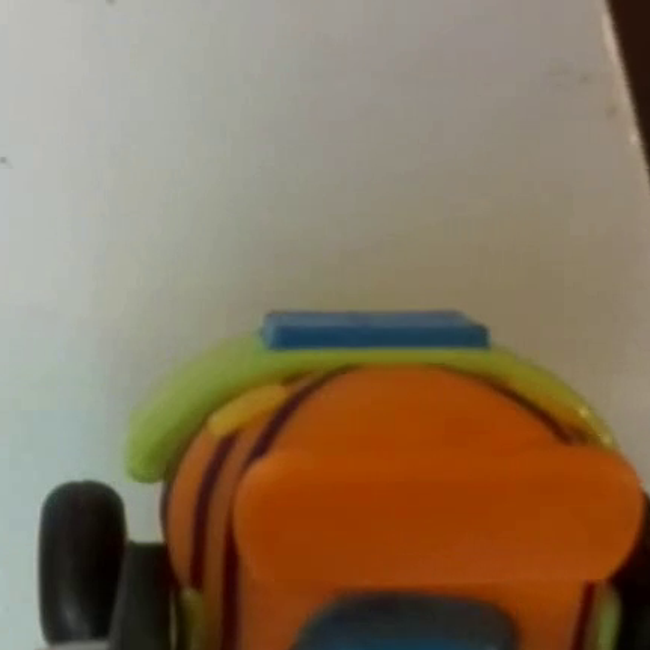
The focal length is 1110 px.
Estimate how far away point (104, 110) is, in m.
0.189
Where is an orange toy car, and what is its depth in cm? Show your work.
Location: (401, 508)
Edge pixels: (169, 589), (612, 574)
Span in the image = √((612 - 169)² + (589 - 574)²) = 443 px
True span ≈ 5.7 cm
Depth = focal length × true span / span in the image = 1110 × 5.7 / 443 = 14.3 cm
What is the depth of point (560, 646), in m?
0.145
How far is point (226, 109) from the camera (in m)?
0.190
